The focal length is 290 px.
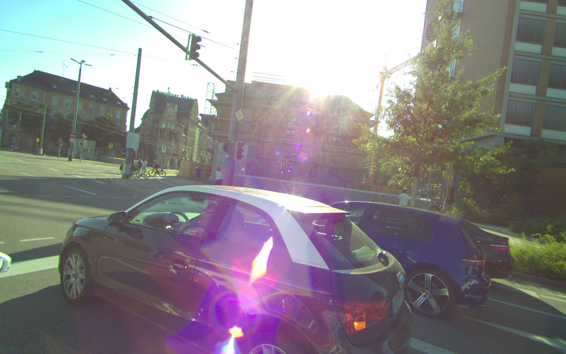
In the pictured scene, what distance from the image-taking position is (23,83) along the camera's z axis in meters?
68.7

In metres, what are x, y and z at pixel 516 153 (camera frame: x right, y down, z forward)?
(19.36, -2.49, 24.22)

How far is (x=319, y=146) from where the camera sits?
38.1 m

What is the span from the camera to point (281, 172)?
124 feet

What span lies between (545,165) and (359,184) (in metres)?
16.7

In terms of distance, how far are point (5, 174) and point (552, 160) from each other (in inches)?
1381

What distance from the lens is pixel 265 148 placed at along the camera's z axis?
38.1 meters

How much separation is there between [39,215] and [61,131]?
80.4 meters

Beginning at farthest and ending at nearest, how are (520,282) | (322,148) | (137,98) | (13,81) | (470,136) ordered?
1. (13,81)
2. (322,148)
3. (137,98)
4. (470,136)
5. (520,282)

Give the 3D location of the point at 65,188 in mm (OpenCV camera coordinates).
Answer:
(-10263, 163, 13657)

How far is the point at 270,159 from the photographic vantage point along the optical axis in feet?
123

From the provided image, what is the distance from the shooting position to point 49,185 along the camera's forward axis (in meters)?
14.0

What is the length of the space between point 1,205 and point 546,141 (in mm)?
36171

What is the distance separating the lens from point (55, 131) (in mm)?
69277

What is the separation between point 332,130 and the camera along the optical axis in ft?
125

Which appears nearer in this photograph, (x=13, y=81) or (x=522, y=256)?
(x=522, y=256)

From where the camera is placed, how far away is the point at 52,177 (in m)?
17.9

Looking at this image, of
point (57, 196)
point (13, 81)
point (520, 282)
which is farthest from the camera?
point (13, 81)

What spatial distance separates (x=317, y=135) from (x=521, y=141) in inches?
829

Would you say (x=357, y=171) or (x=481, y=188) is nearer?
(x=481, y=188)

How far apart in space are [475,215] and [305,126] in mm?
21330

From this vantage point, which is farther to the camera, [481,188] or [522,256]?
[481,188]

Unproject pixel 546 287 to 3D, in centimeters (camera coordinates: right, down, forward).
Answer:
(632, 236, 699)
